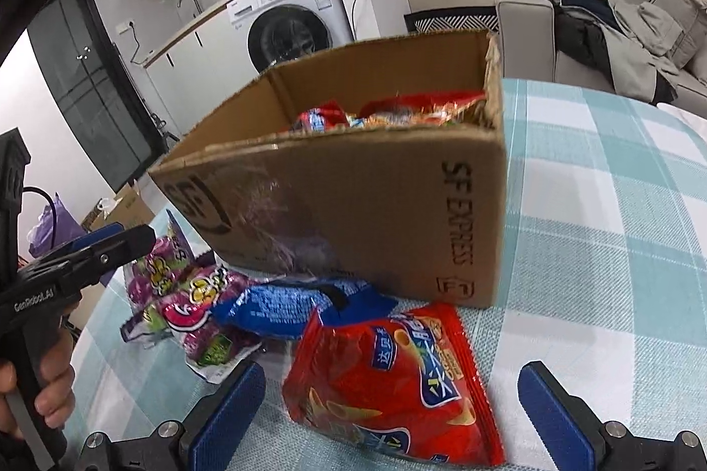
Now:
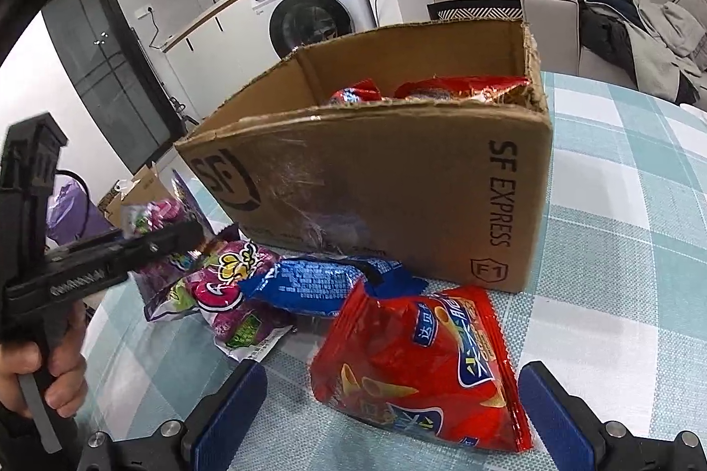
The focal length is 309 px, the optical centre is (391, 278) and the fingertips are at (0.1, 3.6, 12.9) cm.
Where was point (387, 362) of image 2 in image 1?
[347, 387]
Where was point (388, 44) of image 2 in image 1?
[355, 62]
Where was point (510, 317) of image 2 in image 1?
[480, 332]
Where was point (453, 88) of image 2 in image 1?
[416, 104]
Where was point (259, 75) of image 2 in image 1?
[229, 97]
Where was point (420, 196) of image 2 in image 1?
[380, 219]
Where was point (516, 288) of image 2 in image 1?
[485, 303]
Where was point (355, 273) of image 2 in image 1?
[320, 297]
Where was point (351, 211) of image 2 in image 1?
[317, 235]
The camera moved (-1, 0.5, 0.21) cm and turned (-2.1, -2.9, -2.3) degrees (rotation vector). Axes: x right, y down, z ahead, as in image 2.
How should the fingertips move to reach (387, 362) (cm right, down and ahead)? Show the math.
Same point in image 1: (347, 387)
Lens distortion: small
Corrected for the turn = (347, 387) rotated by (2.1, 2.9, 2.3) degrees = (359, 372)
Shift in x = 359 - 387 = -28 px
Pixels from centre = 359 - 391 = -32 px
Depth = (focal length * move right - pixels from centre * move ahead) / shift = (309 * (-1) - (-32) * 0.21) / (-28) = (-309 - (-6.72)) / (-28) = -302.28 / (-28) = 10.8 cm
Right of the camera = (x - centre x) * depth / focal length = (387 - 391) * 10.8 / 309 = -0.1 cm
Down from the camera = (y - centre y) * depth / focal length = (362 - 278) * 10.8 / 309 = 2.9 cm
From the fingertips = (right, down, depth) - fingertips = (-0.1, 2.9, 10.8) - (0.1, 3.6, 12.9) = (-0.2, -0.7, -2.1) cm
Between the fingers? maybe
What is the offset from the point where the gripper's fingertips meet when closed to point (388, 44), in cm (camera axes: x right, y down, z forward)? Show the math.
Same point in image 1: (355, 62)
Lens distortion: too large to triangulate
Depth ≈ 22.0 cm
Right of the camera ≈ -0.3 cm
Down from the camera ≈ -21.1 cm
From the fingertips = (right, down, depth) - fingertips = (-0.3, -21.1, 22.0) - (0.1, 3.6, 12.9) = (-0.4, -24.7, 9.1) cm
Between the fingers? no
